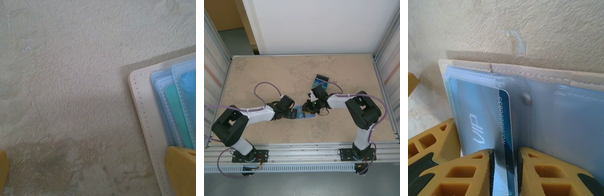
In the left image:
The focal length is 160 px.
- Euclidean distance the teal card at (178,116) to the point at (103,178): 57 millimeters
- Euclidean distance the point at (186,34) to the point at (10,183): 144 millimeters
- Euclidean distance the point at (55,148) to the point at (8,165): 30 millimeters
